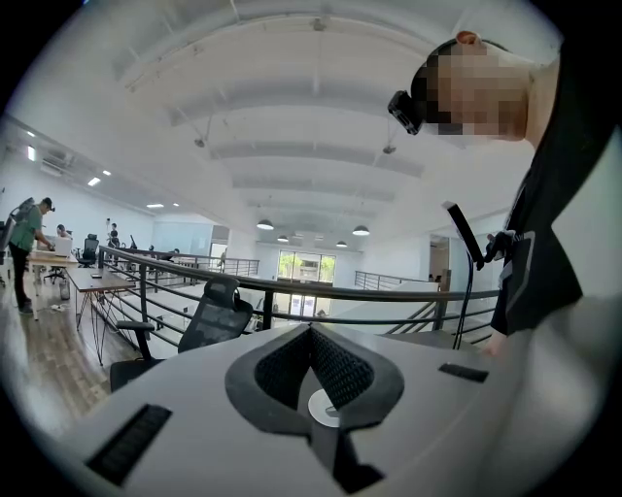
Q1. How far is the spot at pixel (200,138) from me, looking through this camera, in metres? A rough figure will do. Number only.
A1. 1.76

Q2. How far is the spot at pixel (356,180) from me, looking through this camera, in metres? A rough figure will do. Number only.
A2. 4.10

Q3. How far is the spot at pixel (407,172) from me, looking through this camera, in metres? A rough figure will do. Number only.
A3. 3.10

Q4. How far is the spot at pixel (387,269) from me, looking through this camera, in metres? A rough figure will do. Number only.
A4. 5.18

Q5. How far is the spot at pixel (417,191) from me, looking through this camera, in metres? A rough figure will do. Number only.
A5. 3.42

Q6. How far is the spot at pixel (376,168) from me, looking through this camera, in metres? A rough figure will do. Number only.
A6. 3.36

